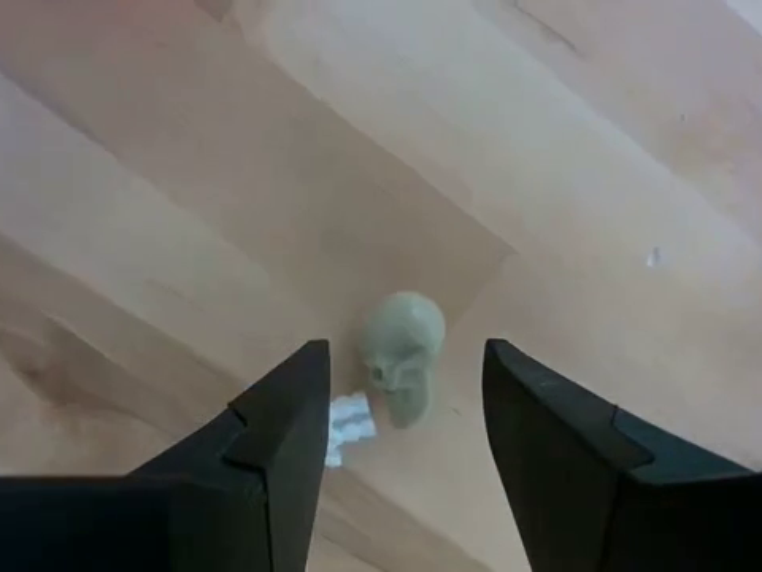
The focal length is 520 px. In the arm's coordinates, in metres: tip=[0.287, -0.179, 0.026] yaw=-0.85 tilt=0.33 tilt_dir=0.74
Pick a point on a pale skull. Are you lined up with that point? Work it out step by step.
Pale skull: at (404, 331)
Where the gripper would land: (408, 349)
Error right in the picture ≈ -0.001 m
Error up in the picture ≈ 0.005 m
Picture right, in the arm's axes = (cos(yaw), sin(yaw)) = (cos(-0.85), sin(-0.85)) = (0.660, -0.751)
Picture up, in the arm's axes = (-sin(yaw), cos(yaw)) = (0.751, 0.660)
Move = error right · picture right + error up · picture up = -0.001 · (0.660, -0.751) + 0.005 · (0.751, 0.660) = (0.003, 0.004) m
Target = tip + move = (0.287, -0.179) + (0.003, 0.004) = (0.290, -0.175) m
Length of the move = √(0.003² + 0.004²) = 0.005 m
Lined up (within 0.02 m)? 0.005 < 0.02, so yes
